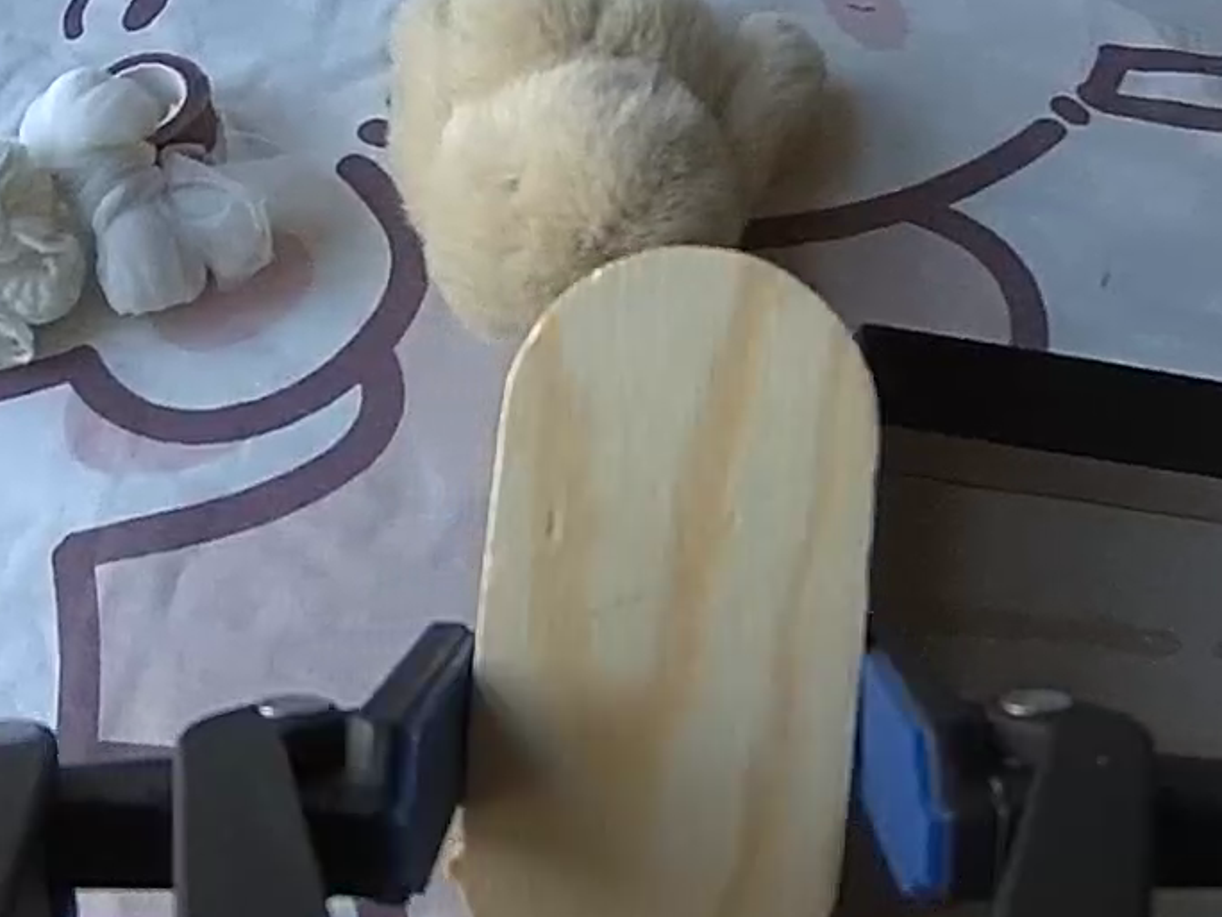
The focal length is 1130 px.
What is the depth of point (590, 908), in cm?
11.7
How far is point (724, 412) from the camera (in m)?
0.131
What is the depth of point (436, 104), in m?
0.314
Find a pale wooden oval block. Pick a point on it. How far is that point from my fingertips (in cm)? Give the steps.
Where the fingertips would meet: pixel (667, 602), depth ≈ 12.9 cm
Pale wooden oval block: pixel (674, 621), depth ≈ 12.5 cm
Ahead = object depth − fingertip depth = 12.5 − 12.9 = -0.4 cm
Right of the fingertips ≈ 0.1 cm
Down from the fingertips ≈ 0.1 cm
Total distance = √(ahead² + right² + down²) = √((-0.4)² + 0.1² + 0.1²) = 0.4 cm
